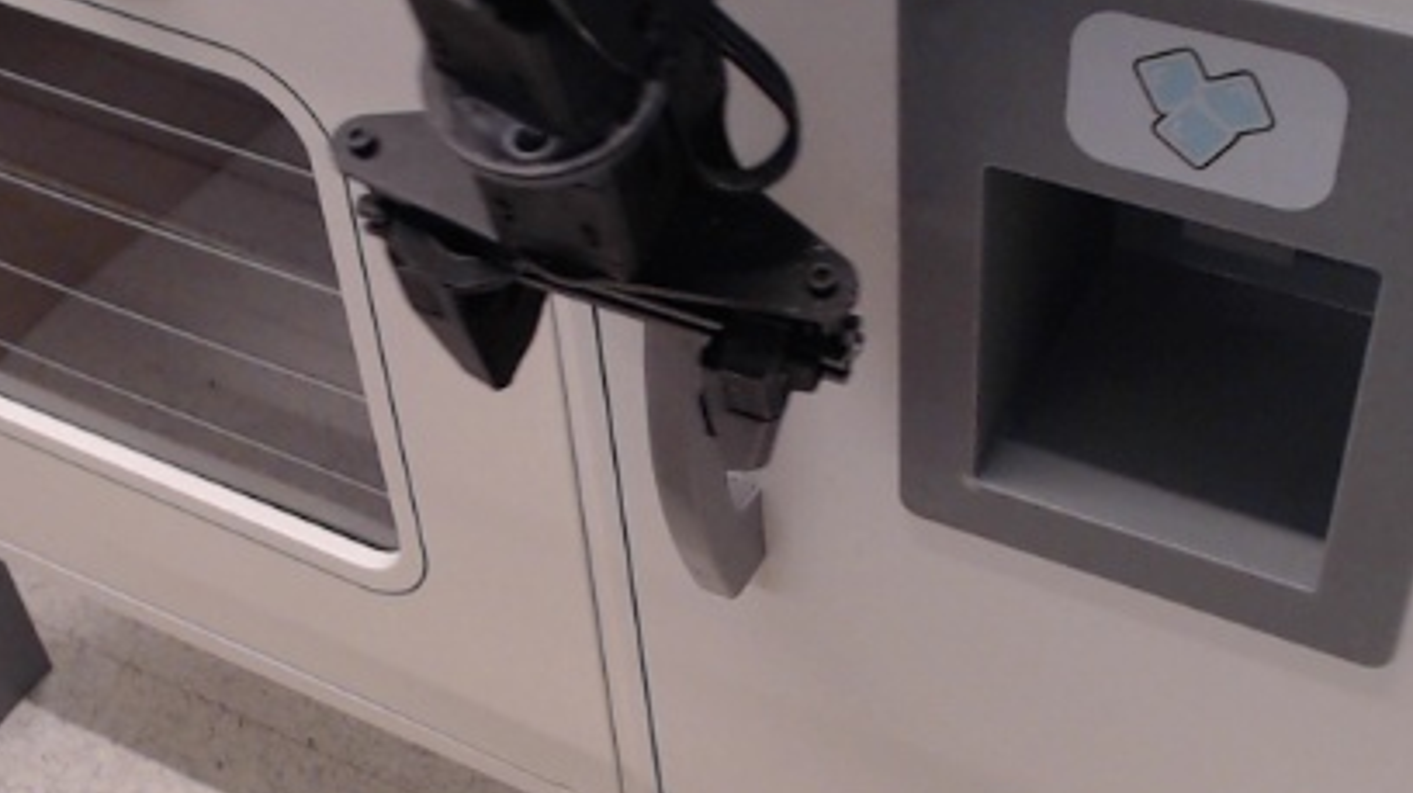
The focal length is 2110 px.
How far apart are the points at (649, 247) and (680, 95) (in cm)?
2.8
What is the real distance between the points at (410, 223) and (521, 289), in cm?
4.1
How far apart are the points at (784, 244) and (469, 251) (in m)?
0.067
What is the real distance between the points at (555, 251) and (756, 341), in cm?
4.0
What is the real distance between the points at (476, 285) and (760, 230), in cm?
6.7
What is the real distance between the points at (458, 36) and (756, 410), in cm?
10.2
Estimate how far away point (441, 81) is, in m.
0.337
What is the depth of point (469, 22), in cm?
31.2
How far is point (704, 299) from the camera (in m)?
0.371
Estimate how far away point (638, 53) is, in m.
0.315
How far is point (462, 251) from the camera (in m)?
0.400
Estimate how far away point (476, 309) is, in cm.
41.5
